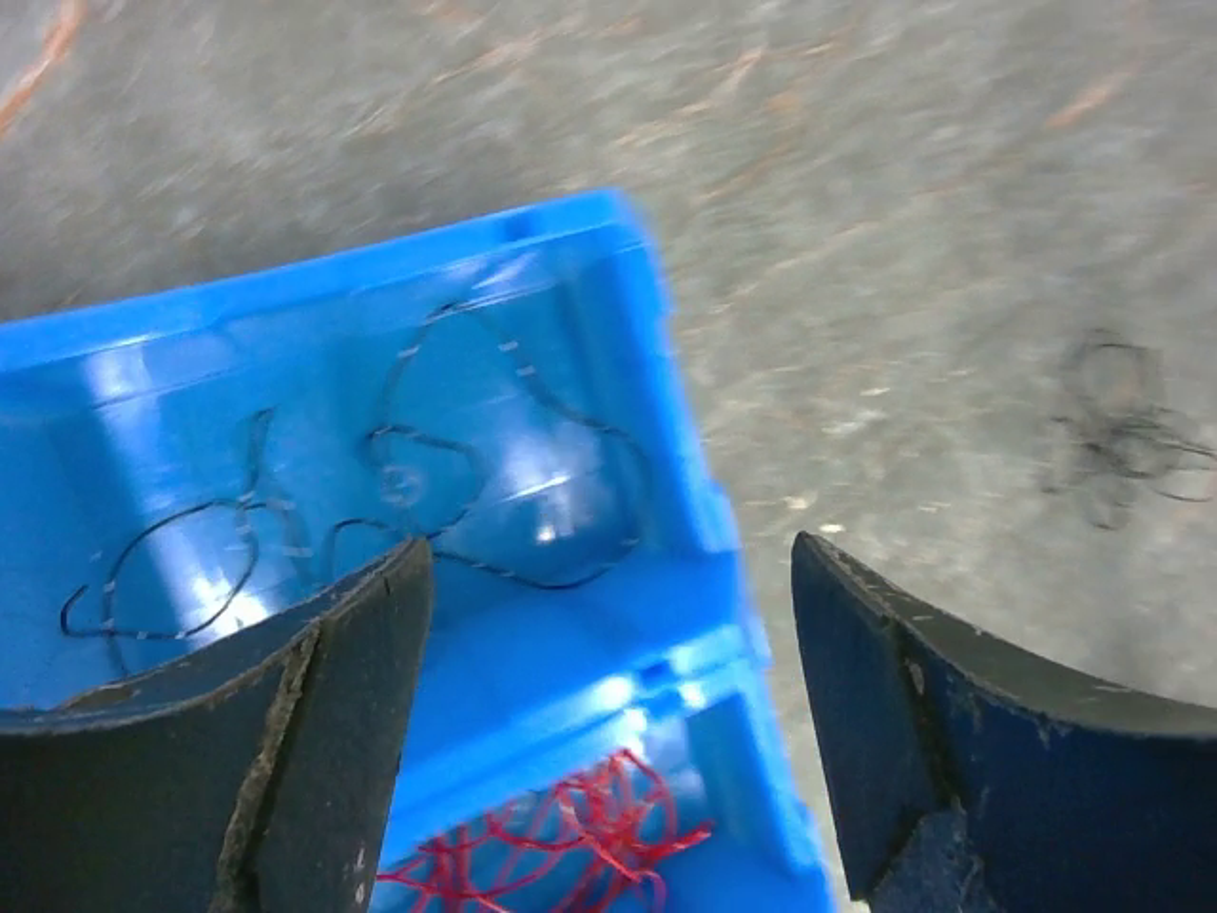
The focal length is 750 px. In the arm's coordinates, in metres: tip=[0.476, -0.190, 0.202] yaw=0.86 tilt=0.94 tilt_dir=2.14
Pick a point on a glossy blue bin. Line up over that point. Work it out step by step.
Glossy blue bin: at (217, 446)
Where the gripper would land: (464, 512)
Gap right in the picture ≈ -0.094 m
Gap up in the picture ≈ 0.028 m
Picture right, in the arm's axes = (cos(yaw), sin(yaw)) = (cos(0.86), sin(0.86)) = (0.652, 0.758)
Picture up, in the arm's axes = (-sin(yaw), cos(yaw)) = (-0.758, 0.652)
Move = gap right × picture right + gap up × picture up = -0.094 × (0.652, 0.758) + 0.028 × (-0.758, 0.652) = (-0.083, -0.053) m
Target = tip + move = (0.476, -0.190) + (-0.083, -0.053) = (0.393, -0.243) m
Length of the move = √((-0.083)² + (-0.053)²) = 0.098 m
Lined up to begin with (within 0.02 m)? 0.098 ≥ 0.02, so no
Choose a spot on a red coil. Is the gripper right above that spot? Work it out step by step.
Red coil: at (598, 807)
Where the gripper would land: (464, 512)
Gap right in the picture ≈ 0.061 m
Gap up in the picture ≈ -0.138 m
Picture right, in the arm's axes = (cos(yaw), sin(yaw)) = (cos(0.86), sin(0.86)) = (0.652, 0.758)
Picture up, in the arm's axes = (-sin(yaw), cos(yaw)) = (-0.758, 0.652)
Move = gap right × picture right + gap up × picture up = 0.061 × (0.652, 0.758) + (-0.138) × (-0.758, 0.652) = (0.144, -0.044) m
Target = tip + move = (0.476, -0.190) + (0.144, -0.044) = (0.620, -0.234) m
Length of the move = √(0.144² + (-0.044)²) = 0.151 m
Lined up (within 0.02 m)? 0.151 ≥ 0.02, so no
